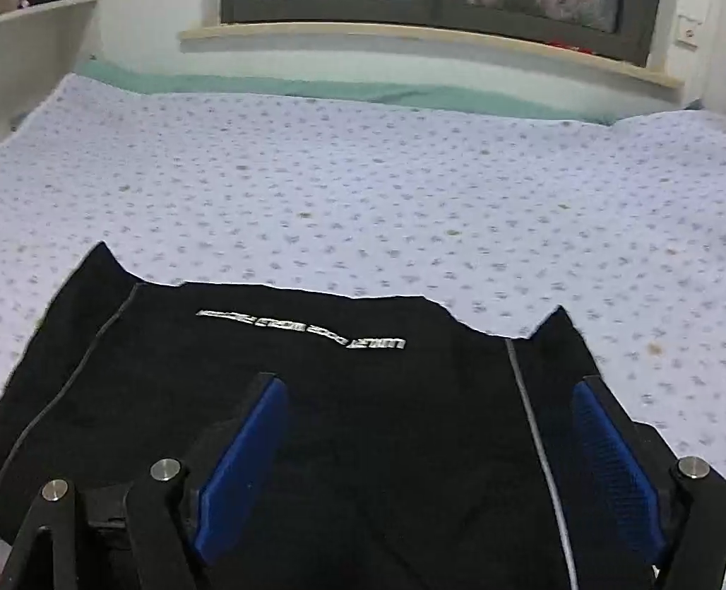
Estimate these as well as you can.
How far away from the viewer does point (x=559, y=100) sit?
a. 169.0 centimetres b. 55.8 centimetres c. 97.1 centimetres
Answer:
c
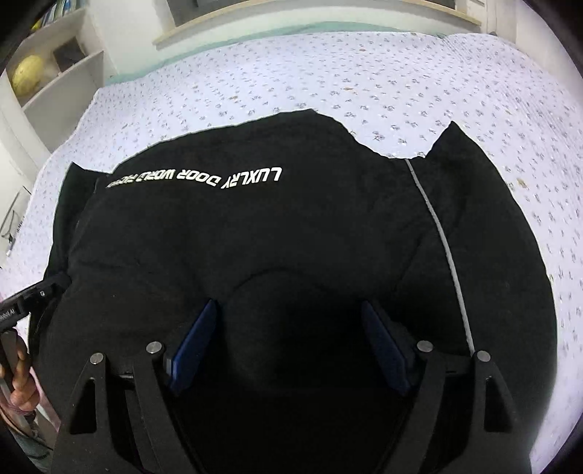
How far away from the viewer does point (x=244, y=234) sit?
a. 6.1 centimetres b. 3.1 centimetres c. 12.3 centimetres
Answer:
c
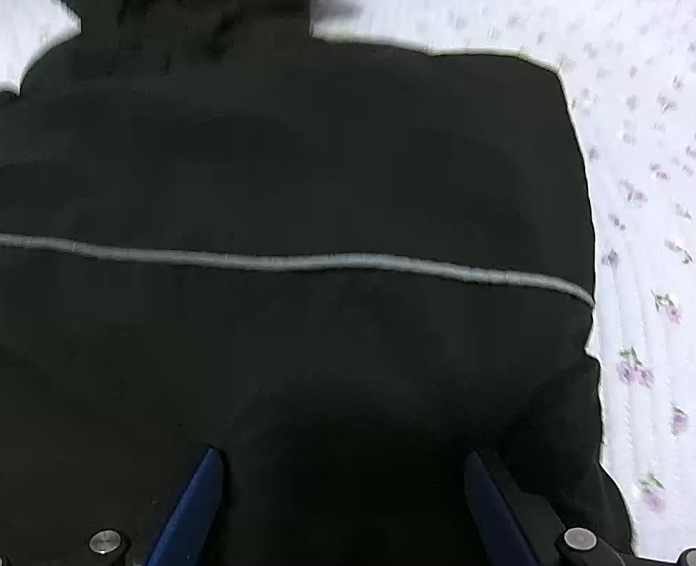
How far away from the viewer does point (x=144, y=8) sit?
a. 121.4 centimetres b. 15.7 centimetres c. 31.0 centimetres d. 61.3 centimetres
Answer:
c
